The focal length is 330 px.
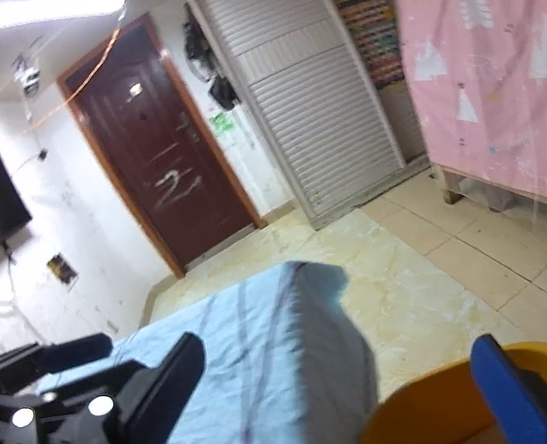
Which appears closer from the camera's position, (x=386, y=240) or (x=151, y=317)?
(x=386, y=240)

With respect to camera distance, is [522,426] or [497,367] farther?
[497,367]

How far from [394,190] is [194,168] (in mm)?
1536

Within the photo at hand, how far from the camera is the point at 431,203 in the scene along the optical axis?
170.3cm

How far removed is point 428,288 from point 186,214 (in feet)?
6.626

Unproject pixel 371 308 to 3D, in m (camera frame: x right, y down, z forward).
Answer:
(0.403, 0.362, 1.288)

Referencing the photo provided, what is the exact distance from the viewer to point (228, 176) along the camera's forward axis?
8.432 feet

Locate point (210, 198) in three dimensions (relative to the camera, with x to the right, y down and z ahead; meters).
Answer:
(-0.521, -0.195, 2.642)

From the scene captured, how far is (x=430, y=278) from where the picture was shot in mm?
1231

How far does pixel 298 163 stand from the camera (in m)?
2.002

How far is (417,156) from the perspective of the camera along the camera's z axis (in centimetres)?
213.4

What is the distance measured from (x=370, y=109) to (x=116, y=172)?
1971 mm

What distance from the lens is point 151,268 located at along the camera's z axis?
2.705m

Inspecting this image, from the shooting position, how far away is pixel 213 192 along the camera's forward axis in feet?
8.626

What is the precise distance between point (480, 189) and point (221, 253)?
2025 mm

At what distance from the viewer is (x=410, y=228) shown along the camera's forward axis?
5.297 ft

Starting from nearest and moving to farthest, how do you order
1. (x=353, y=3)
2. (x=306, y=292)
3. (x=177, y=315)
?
(x=306, y=292)
(x=177, y=315)
(x=353, y=3)

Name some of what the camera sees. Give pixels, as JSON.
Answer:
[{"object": "bright ceiling strip light", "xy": [21, 19]}]
